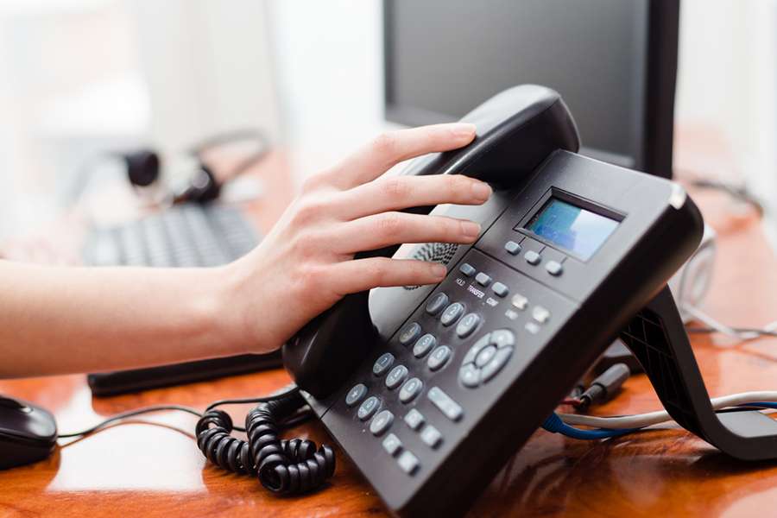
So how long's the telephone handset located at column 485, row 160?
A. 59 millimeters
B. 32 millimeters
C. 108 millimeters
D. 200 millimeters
D.
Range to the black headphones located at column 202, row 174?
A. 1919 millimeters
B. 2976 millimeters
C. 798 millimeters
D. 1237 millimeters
D.
